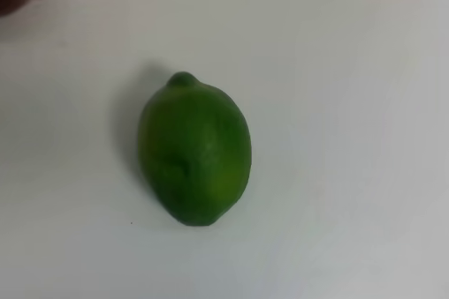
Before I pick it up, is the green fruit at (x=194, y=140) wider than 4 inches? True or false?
False.
